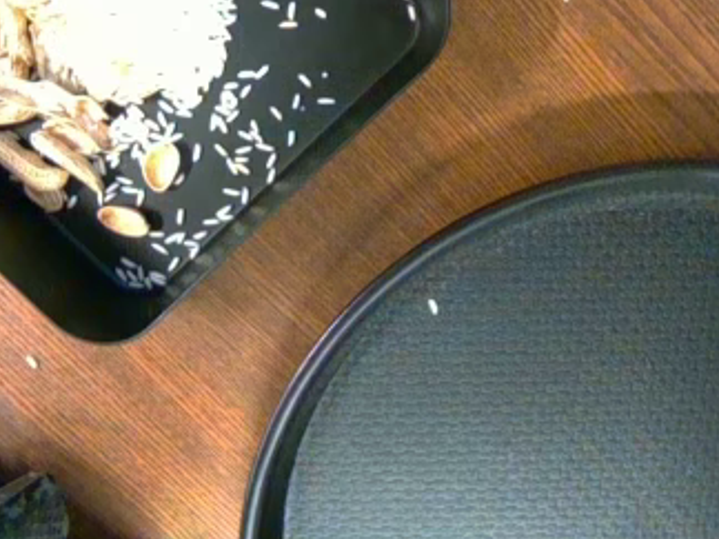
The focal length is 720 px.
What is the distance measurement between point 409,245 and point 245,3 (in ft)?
0.382

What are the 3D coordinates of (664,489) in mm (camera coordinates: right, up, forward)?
(140, -101, 320)

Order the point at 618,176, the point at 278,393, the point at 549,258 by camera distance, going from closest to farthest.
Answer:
the point at 618,176
the point at 549,258
the point at 278,393

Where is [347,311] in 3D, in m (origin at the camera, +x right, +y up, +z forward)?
(-0.004, -0.017, 0.299)

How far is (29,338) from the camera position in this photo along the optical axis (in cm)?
32.6

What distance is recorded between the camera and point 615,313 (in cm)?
30.2

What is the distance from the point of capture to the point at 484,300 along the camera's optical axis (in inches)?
11.98

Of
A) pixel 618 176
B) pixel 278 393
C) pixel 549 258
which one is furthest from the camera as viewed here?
pixel 278 393

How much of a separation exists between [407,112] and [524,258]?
0.256 feet

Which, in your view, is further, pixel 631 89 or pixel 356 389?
pixel 356 389

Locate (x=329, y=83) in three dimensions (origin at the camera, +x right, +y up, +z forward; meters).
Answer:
(-0.011, 0.075, 0.290)

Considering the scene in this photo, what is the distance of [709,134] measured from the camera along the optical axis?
0.935 feet

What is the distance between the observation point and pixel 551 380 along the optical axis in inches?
12.24

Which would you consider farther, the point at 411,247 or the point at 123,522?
the point at 123,522

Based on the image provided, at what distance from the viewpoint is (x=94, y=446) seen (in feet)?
1.101

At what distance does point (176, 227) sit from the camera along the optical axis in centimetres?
30.8

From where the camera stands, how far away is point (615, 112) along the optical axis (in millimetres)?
286

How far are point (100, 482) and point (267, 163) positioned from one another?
0.166 metres

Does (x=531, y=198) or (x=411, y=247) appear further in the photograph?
(x=411, y=247)

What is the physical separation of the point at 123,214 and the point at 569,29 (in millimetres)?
197

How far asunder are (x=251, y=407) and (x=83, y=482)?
8.7cm

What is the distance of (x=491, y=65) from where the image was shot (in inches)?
11.22

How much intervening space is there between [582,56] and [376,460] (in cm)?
19.4
